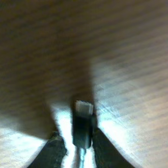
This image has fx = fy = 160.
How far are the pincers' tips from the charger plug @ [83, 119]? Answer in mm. 21
